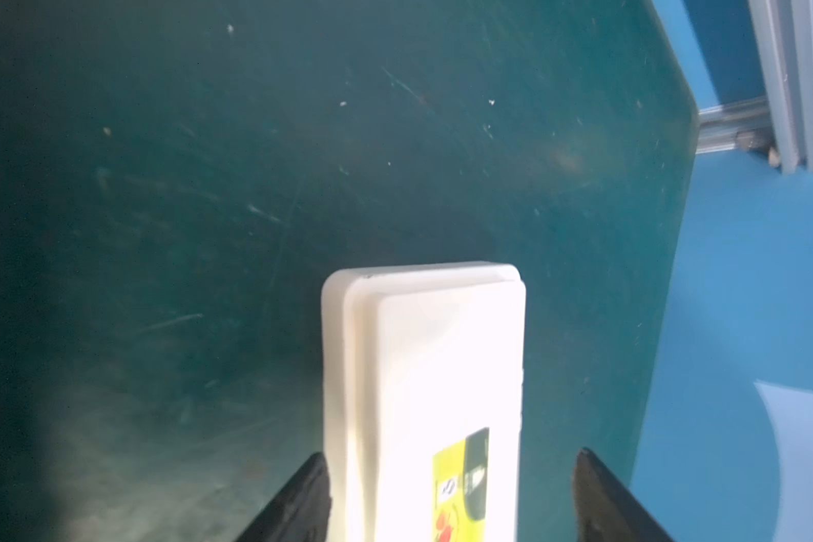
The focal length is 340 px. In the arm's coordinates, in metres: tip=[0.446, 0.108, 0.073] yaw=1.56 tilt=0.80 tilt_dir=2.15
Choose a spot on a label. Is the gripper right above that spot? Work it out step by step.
Label: at (461, 460)
Where the gripper would land: (399, 449)
Gap right in the image ≈ 0.029 m
Gap up in the image ≈ -0.014 m
Image right, in the arm's axes = (cos(yaw), sin(yaw)) = (cos(1.56), sin(1.56)) = (0.011, 1.000)
Image up, in the arm's axes = (-sin(yaw), cos(yaw)) = (-1.000, 0.011)
Move = gap right · image right + gap up · image up = 0.029 · (0.011, 1.000) + (-0.014) · (-1.000, 0.011) = (0.014, 0.029) m
Target = tip + move = (0.446, 0.108) + (0.014, 0.029) = (0.460, 0.137) m
Distance to move = √(0.014² + 0.029²) = 0.032 m
Lined up (within 0.02 m)? 0.032 ≥ 0.02, so no
